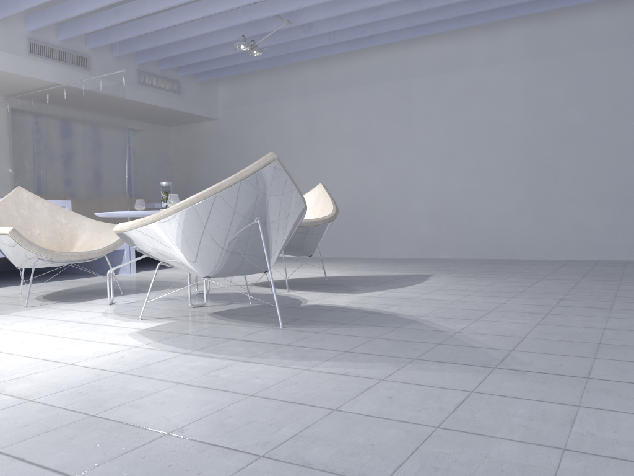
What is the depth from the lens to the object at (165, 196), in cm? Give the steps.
Edges: (165, 181), (165, 208)
Actual size across the line of sight ≈ 16.3 cm
Apparent size = 208 − 181 = 27 px
Focal length ≈ 550 px
Distance = focal length × actual size / apparent size = 550 × 16.3 / 27 = 332.0 cm
